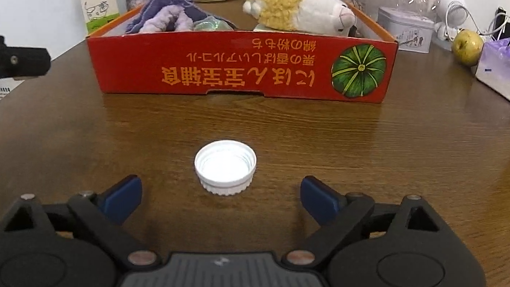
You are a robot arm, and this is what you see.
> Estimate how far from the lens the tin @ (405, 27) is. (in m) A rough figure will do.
around 0.38 metres
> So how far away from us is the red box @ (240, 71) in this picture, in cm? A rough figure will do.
around 26 centimetres
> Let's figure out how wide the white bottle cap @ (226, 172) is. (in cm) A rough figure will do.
around 4 centimetres
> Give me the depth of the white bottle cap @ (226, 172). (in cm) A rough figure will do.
around 17 centimetres
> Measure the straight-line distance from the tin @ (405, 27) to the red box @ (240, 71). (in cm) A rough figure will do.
around 35 centimetres
